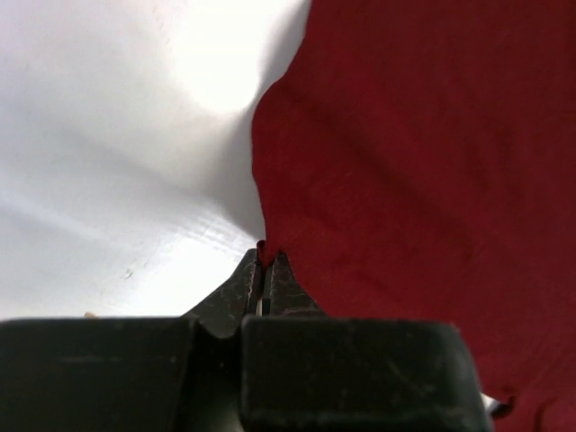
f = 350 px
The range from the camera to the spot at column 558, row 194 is 265 millimetres.
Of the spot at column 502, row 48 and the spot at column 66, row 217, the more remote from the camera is the spot at column 502, row 48.
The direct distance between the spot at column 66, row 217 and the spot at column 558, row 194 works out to 325 millimetres.
